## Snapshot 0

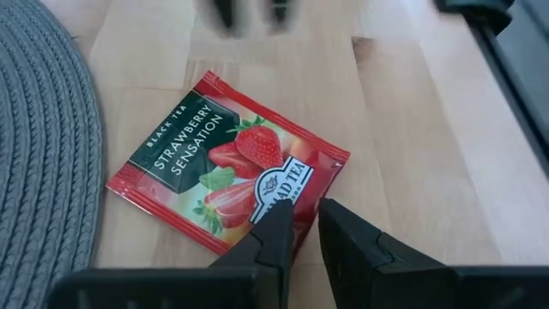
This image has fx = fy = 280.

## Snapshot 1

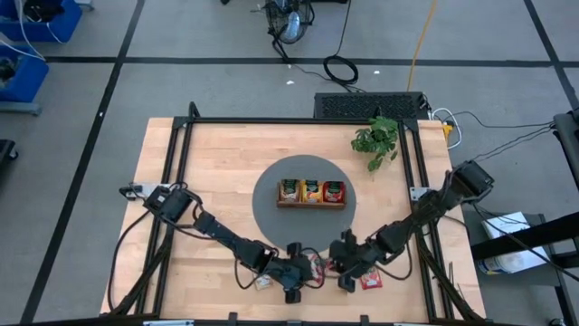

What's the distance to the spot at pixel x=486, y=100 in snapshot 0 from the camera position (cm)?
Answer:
15.6cm.
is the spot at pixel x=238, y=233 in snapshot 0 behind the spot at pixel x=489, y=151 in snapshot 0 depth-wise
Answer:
No.
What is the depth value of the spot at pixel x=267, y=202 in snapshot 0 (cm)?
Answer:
10.8cm.
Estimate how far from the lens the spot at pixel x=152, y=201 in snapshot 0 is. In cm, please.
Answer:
10.5cm.
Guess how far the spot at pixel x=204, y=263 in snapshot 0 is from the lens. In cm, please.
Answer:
10.4cm.
